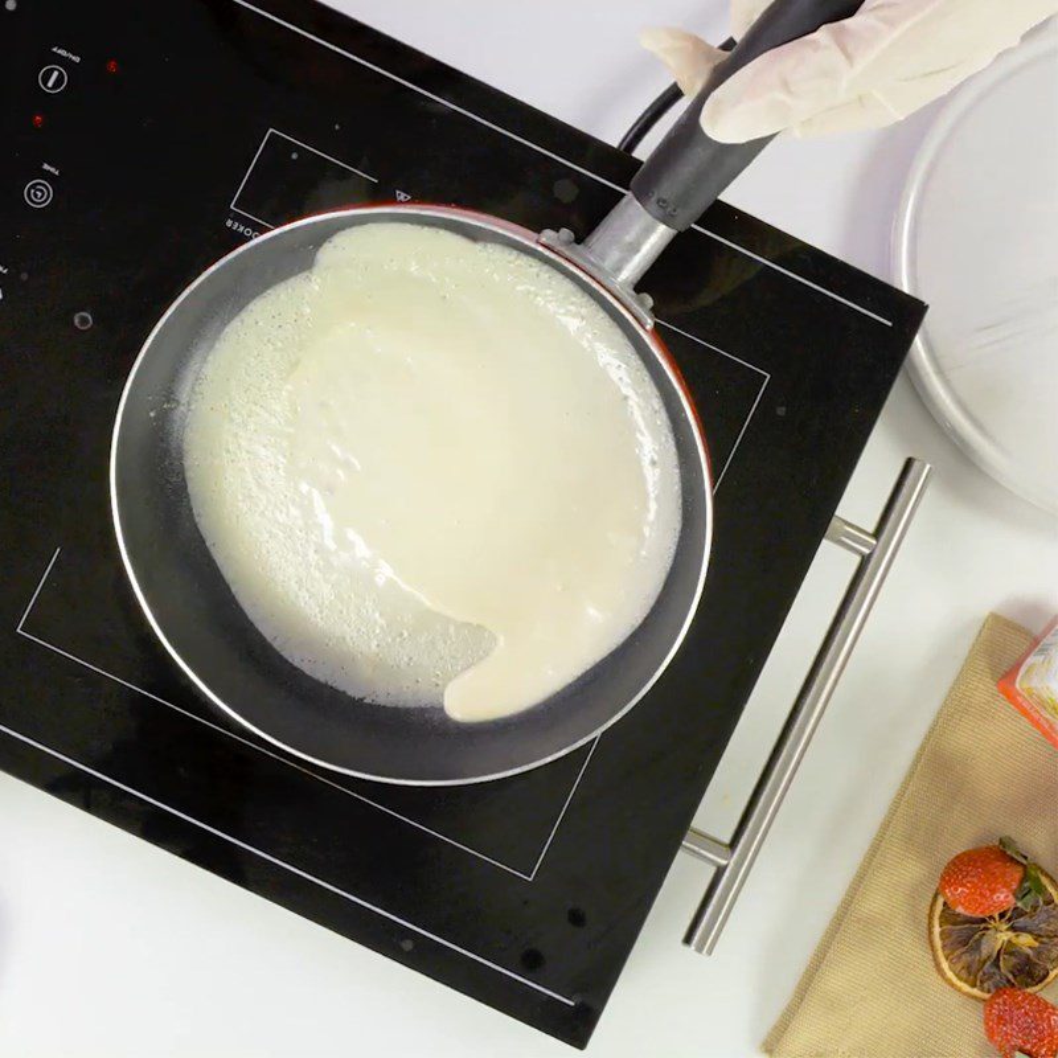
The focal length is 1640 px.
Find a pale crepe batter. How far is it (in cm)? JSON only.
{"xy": [434, 474], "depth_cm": 63.9}
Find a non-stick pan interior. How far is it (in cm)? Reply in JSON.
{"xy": [238, 640], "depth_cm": 66.2}
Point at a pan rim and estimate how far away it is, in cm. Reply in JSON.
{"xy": [564, 266], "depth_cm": 60.4}
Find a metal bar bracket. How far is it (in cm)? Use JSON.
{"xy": [804, 705], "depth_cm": 68.5}
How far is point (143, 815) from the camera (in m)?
0.683
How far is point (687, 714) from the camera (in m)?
0.688
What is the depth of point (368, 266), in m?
0.631
